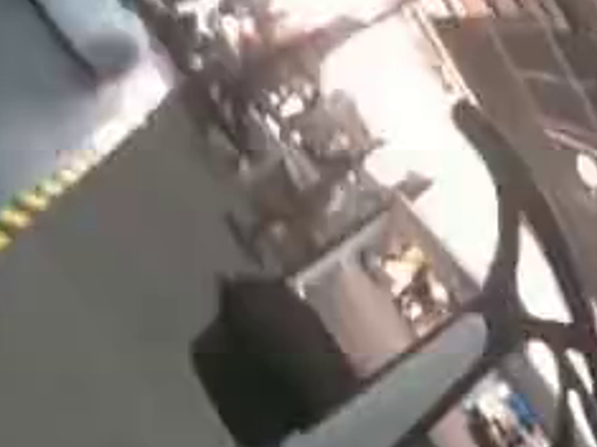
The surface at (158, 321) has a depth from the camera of 241.3 cm.
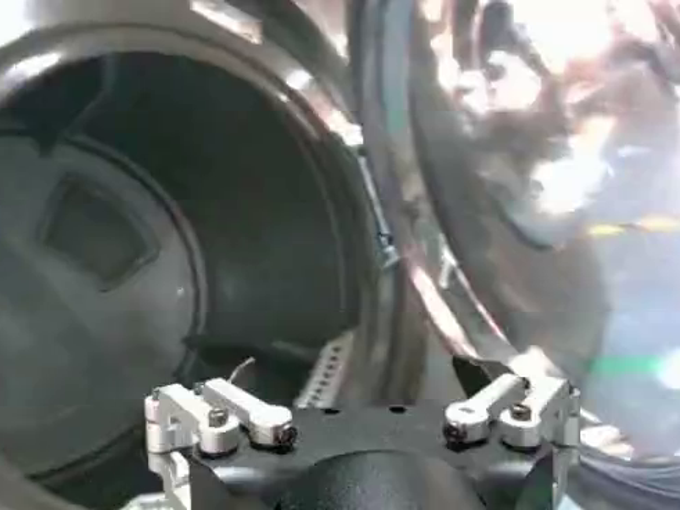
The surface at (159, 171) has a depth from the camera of 97.4 cm.
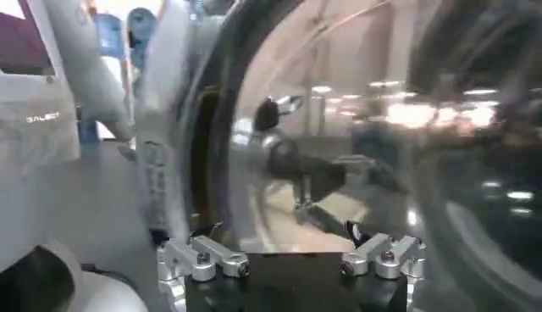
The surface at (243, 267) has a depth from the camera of 13.0 cm.
